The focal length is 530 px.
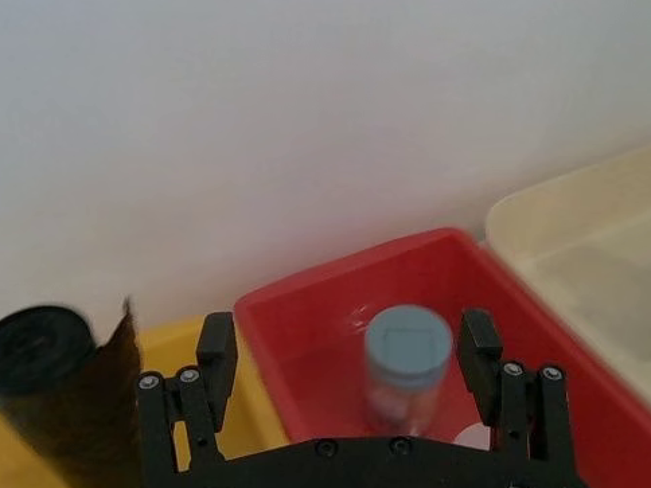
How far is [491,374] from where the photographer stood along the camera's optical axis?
149 mm

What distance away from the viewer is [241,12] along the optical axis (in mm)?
306

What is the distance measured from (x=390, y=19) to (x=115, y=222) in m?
0.221

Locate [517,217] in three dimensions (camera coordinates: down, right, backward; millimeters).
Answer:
(-24, 173, -474)

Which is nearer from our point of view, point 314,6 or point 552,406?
point 552,406

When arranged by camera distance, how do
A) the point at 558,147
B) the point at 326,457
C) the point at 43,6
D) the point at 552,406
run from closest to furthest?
1. the point at 326,457
2. the point at 552,406
3. the point at 43,6
4. the point at 558,147

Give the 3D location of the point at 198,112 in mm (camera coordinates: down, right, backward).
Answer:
(-79, -76, -324)

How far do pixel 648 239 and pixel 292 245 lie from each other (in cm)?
38.6

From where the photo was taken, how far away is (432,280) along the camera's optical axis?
0.447 metres

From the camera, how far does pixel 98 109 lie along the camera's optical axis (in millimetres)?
296

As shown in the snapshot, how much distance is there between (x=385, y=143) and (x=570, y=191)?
0.667 ft

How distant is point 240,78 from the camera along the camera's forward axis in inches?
12.81

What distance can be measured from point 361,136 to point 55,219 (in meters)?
0.209

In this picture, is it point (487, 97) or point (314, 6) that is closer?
point (314, 6)

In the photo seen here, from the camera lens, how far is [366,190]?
42.0cm

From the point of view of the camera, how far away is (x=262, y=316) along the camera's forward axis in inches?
15.47

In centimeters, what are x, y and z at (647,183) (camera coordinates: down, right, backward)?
(-6.2, 33.2, -53.5)

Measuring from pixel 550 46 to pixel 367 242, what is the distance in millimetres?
219

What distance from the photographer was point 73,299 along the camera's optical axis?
1.145 ft

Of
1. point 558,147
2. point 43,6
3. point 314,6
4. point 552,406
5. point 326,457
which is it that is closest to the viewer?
point 326,457

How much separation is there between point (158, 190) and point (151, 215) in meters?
0.018

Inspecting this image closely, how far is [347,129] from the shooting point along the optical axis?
0.382 metres

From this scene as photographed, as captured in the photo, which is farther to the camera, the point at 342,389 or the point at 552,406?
the point at 342,389
